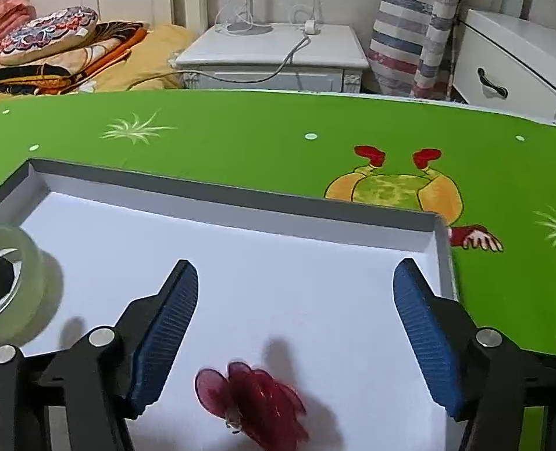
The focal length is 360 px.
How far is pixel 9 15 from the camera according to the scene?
942 mm

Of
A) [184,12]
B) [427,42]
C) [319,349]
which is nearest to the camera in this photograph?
[319,349]

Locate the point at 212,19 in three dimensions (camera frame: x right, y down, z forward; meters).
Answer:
(-0.251, -0.746, 1.145)

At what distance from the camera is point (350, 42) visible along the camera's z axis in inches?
38.01

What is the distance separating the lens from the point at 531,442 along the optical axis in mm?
117

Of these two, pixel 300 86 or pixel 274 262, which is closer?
pixel 274 262

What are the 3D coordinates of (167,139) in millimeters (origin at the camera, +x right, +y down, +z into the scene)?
(-97, -73, 296)

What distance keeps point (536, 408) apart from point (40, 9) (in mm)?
1770

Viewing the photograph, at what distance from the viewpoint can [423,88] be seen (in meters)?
0.76

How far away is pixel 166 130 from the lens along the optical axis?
1.004 feet

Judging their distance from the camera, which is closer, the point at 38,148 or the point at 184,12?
the point at 38,148

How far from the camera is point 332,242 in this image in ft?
0.67

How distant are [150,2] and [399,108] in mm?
1172

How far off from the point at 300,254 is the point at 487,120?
27.2cm

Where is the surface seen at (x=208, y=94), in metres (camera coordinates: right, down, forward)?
(-0.074, -0.135, 0.353)

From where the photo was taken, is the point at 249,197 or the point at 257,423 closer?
the point at 257,423

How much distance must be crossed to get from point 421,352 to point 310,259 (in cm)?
11.3

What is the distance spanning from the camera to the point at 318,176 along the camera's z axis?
0.854ft

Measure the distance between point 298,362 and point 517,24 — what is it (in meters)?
0.77

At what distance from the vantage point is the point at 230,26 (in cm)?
106.7

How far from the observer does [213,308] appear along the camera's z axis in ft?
0.59

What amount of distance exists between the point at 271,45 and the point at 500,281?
3.130 feet

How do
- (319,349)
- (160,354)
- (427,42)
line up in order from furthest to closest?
1. (427,42)
2. (319,349)
3. (160,354)
